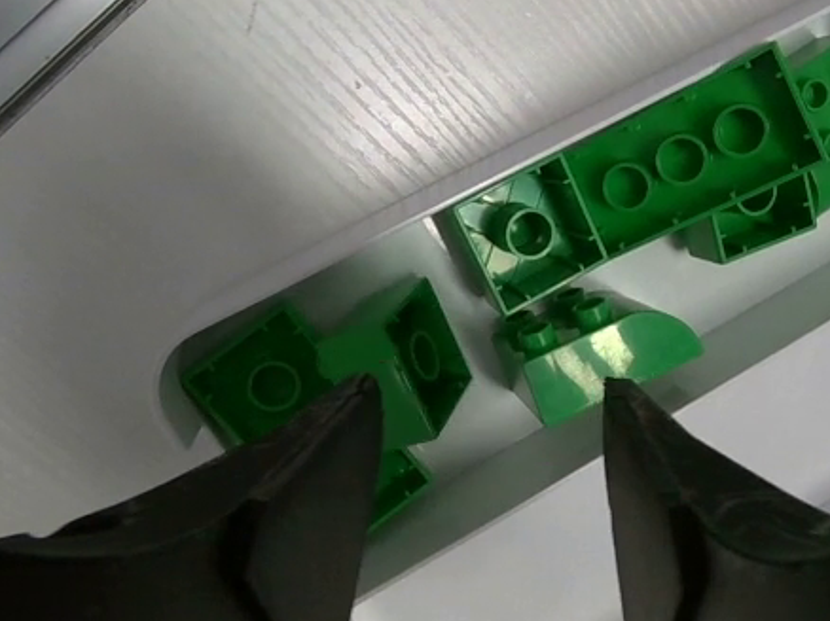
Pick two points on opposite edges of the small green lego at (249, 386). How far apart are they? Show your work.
True size ≈ 3.2 cm
Edges: (208, 415), (317, 340)
Apparent size = √((317 - 208)² + (415 - 340)²) = 132 px
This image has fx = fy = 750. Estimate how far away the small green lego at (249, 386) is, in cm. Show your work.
Distance = focal length × true size / apparent size = 750 × 3.2 / 132 = 18.2 cm
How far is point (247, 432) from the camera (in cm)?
18.6
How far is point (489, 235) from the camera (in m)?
0.193
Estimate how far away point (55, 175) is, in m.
0.177
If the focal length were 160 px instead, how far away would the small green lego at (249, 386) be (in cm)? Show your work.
Distance = focal length × true size / apparent size = 160 × 3.2 / 132 = 3.9 cm
